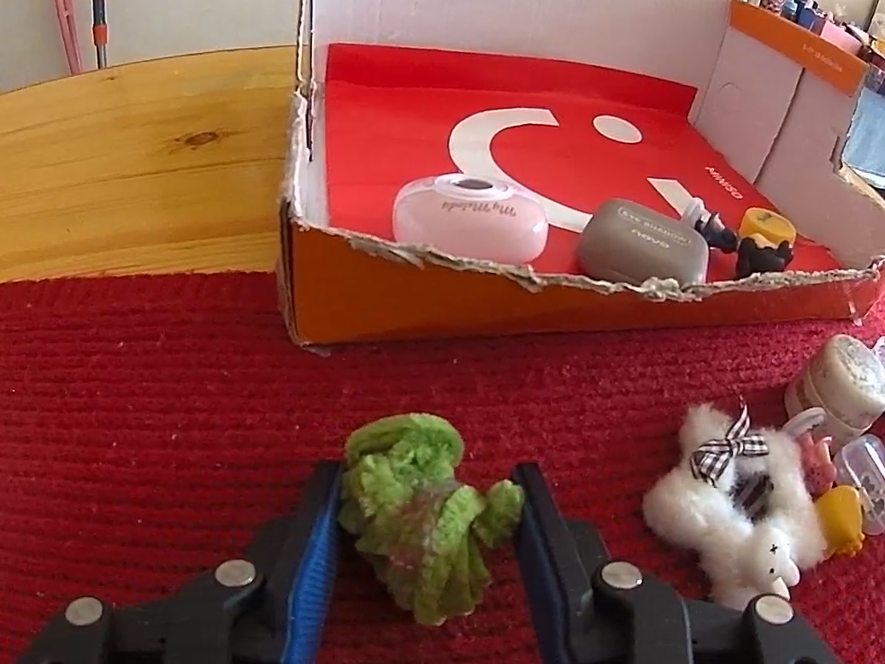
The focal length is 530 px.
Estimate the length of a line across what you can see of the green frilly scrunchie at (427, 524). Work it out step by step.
Physical span ≈ 4.4 cm
Edges: (345, 440), (491, 578)
Span in the image = √((491 − 345)² + (578 − 440)²) = 201 px
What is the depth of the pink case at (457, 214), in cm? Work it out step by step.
Physical span ≈ 5.0 cm
Edges: (392, 205), (548, 228)
Span in the image = √((548 − 392)² + (228 − 205)²) = 158 px
Distance from the camera = focal length × physical span / span in the image = 530 × 5.0 / 158 = 16.8 cm
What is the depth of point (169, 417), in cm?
13.2
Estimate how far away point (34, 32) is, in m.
0.81
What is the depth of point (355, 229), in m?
0.19
